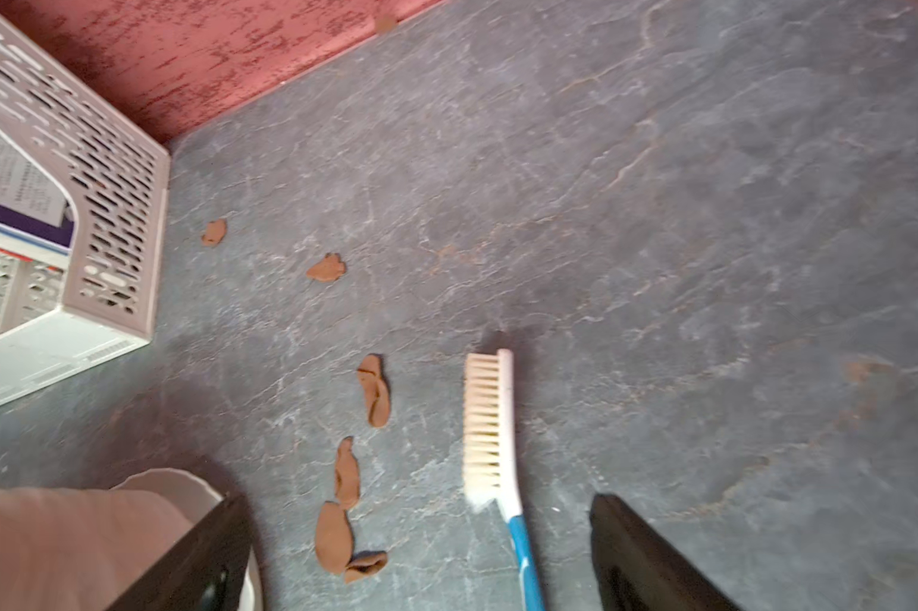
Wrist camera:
Q: What lateral correction lines the TCP up with the white brush located at <489, 371> (mm)?
A: 47 millimeters right
Q: What's the forward offset of the white brush located at <489, 371> from the fingertips along the tool axis (mm)?
A: 147 millimeters
